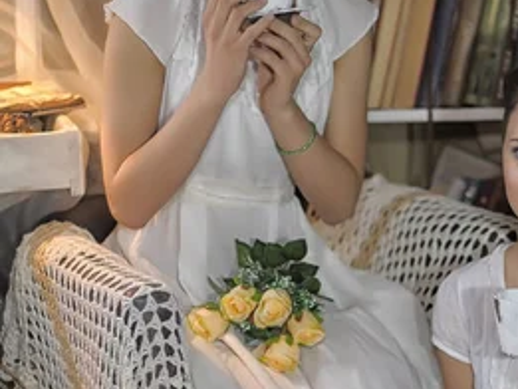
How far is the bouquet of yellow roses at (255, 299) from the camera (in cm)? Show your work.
Edges: (186, 317), (322, 317)
Real span: about 18.7 cm
Span in the image = 322 - 186 = 136 px
Focal length: about 1740 px
Distance from the camera = focal length * real span / span in the image = 1740 * 18.7 / 136 = 239.2 cm
